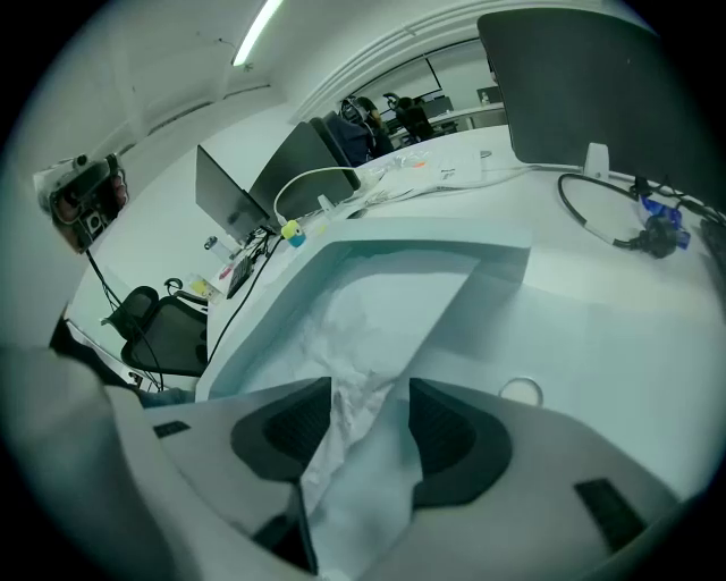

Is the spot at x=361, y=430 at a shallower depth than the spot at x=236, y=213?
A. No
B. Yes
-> B.
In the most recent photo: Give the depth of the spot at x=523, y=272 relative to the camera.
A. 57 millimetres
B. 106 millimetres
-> B.
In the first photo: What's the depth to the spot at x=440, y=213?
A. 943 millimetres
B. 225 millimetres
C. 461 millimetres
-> B.
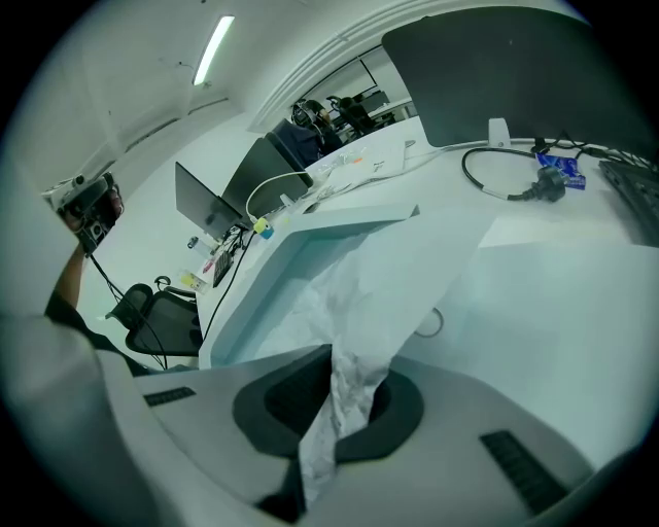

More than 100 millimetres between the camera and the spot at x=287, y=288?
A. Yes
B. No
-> A.
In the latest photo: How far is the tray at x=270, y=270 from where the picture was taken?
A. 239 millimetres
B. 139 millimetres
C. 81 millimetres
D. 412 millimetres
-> A.
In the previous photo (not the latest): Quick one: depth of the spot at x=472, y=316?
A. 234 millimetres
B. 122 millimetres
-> B.
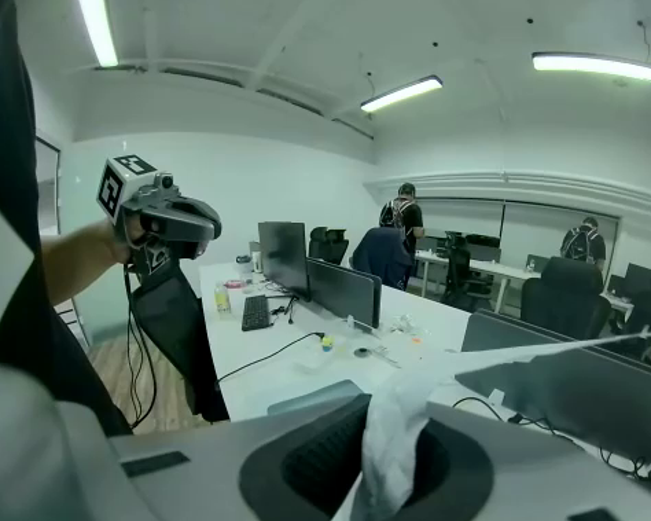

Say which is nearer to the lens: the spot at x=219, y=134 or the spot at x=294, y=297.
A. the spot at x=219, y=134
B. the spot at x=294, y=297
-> B.
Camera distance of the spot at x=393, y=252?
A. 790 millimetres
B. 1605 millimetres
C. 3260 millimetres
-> B.
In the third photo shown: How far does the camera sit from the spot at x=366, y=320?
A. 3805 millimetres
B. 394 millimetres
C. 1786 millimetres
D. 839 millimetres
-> D.
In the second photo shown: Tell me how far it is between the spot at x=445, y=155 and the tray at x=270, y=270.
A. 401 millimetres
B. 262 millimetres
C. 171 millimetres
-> A.
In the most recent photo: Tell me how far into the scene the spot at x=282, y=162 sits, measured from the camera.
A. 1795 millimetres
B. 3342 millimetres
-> B.
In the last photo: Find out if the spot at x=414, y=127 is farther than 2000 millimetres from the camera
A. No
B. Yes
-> B.
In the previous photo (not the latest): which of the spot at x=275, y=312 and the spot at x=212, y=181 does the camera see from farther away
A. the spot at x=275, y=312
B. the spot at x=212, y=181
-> B.
